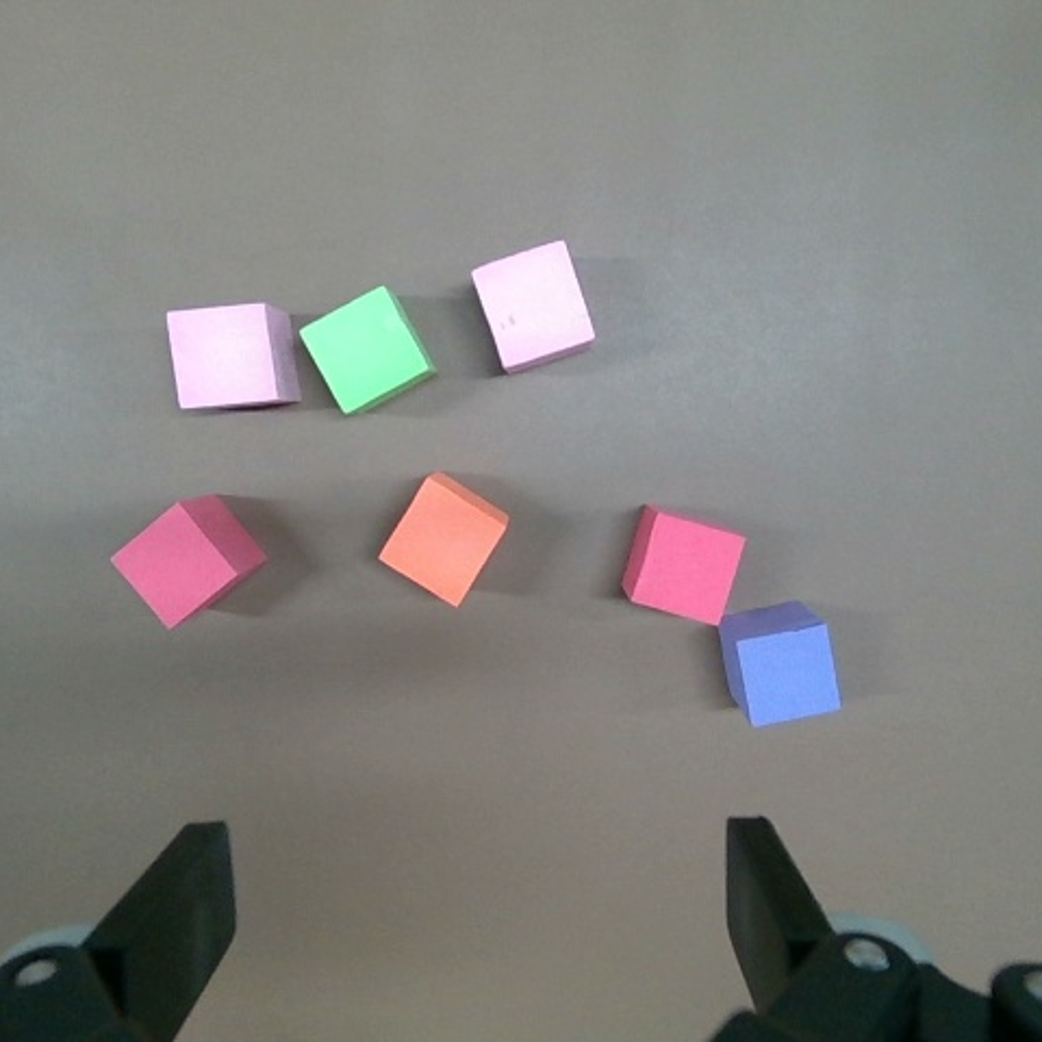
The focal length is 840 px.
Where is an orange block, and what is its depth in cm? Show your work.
Location: (448, 532)
Edge pixels: (416, 583), (473, 493)
Apparent size = √((473 − 416)² + (583 − 493)²) = 107 px
Actual size ≈ 6.8 cm
Depth = focal length × actual size / apparent size = 840 × 6.8 / 107 = 53.4 cm
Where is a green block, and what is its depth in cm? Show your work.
Location: (365, 348)
Edge pixels: (343, 307), (391, 395)
Apparent size = √((391 − 343)² + (395 − 307)²) = 100 px
Actual size ≈ 6.1 cm
Depth = focal length × actual size / apparent size = 840 × 6.1 / 100 = 51.2 cm
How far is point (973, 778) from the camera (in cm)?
60.8
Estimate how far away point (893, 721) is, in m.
0.60
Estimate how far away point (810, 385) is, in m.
0.57
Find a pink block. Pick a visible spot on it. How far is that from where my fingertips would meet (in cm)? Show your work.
Where the fingertips would meet: at (481, 830), depth ≈ 16.4 cm
Pink block: at (196, 552), depth ≈ 53.6 cm
Forward = object depth − fingertip depth = 53.6 − 16.4 = 37.2 cm
Right of the fingertips ≈ -20.7 cm
Down from the fingertips ≈ -4.2 cm
Distance = √(forward² + right² + down²) = √(37.2² + (-20.7)² + (-4.2)²) = 42.8 cm
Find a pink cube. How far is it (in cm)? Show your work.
Location: (684, 558)
Edge pixels: (632, 551), (732, 581)
Apparent size = √((732 − 632)² + (581 − 551)²) = 104 px
Actual size ≈ 6.6 cm
Depth = focal length × actual size / apparent size = 840 × 6.6 / 104 = 53.3 cm
